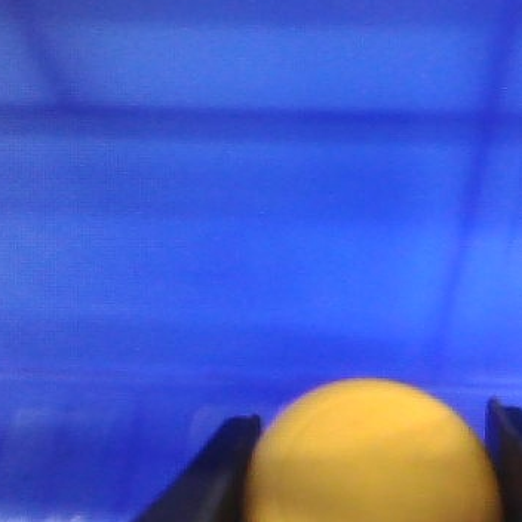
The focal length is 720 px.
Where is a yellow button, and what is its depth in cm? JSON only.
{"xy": [372, 518], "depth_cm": 9.3}
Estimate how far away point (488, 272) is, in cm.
15.2
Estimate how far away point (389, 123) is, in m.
0.115
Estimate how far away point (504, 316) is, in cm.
16.8
